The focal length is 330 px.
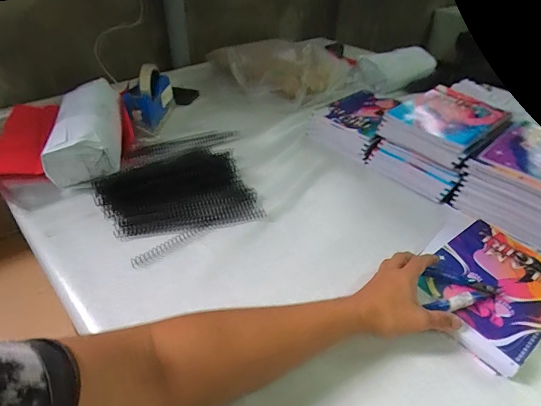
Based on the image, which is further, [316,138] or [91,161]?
[316,138]

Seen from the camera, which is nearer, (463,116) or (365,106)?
(463,116)

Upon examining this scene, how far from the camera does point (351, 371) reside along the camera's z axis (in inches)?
13.84

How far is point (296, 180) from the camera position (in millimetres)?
633

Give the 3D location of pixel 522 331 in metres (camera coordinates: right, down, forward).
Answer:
(0.291, 0.148, 0.385)

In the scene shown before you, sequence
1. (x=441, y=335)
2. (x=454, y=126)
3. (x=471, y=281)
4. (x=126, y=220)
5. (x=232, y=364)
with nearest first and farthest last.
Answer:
1. (x=232, y=364)
2. (x=441, y=335)
3. (x=471, y=281)
4. (x=126, y=220)
5. (x=454, y=126)

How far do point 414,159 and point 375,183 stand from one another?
78 mm

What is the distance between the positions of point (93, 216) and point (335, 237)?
37.0cm

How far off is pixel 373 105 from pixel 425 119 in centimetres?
18.5

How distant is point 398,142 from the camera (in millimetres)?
603

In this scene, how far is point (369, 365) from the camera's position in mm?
358

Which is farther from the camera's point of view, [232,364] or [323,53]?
[323,53]

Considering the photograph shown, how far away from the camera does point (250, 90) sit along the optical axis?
0.834 m

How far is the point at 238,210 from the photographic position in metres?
0.540

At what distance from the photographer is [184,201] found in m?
0.538

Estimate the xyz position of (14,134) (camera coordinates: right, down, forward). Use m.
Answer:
(-0.561, -0.150, 0.729)

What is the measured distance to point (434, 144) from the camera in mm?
558

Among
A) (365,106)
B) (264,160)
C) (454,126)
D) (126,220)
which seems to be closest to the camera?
(126,220)

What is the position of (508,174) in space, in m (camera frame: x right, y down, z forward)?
(0.349, -0.042, 0.488)

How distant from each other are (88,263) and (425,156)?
0.552 meters

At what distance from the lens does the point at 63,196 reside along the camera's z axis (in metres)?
0.547

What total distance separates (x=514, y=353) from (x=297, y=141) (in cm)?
51.1

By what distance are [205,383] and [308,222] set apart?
28.4cm
